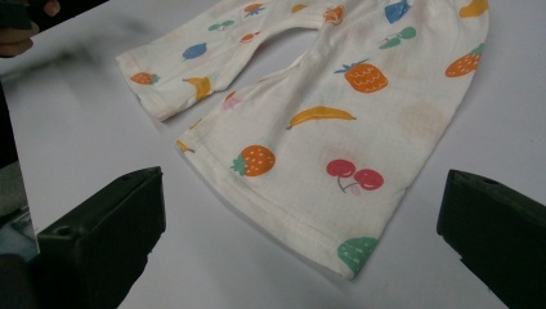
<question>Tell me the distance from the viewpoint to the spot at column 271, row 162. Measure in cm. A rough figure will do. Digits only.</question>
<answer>18</answer>
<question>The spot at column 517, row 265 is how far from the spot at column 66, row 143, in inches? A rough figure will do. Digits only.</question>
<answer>12</answer>
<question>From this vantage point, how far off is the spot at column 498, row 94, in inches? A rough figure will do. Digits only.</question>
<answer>7</answer>
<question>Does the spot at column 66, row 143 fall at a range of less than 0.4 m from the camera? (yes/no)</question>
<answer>Yes.</answer>
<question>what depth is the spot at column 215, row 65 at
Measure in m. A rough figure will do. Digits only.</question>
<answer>0.27</answer>
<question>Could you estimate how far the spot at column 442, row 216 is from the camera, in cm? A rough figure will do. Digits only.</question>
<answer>9</answer>
